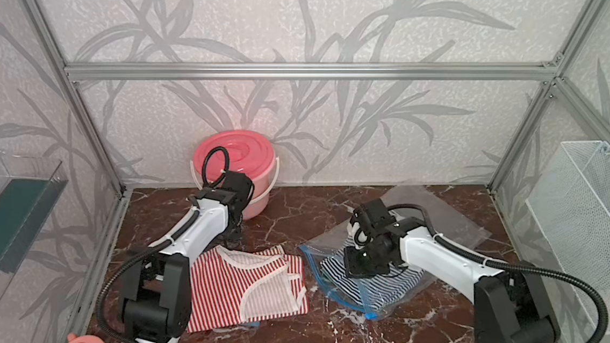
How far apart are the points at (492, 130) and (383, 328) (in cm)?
65.0
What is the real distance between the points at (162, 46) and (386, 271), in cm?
73.5
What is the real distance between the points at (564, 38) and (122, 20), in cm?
101.6
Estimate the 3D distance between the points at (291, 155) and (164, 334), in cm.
74.3
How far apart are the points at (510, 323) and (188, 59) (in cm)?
87.2
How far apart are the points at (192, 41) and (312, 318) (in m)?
0.713
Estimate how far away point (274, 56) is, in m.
0.960
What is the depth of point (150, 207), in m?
1.185
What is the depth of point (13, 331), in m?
0.819
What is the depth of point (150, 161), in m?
1.199
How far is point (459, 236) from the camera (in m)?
1.116
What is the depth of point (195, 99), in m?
1.045
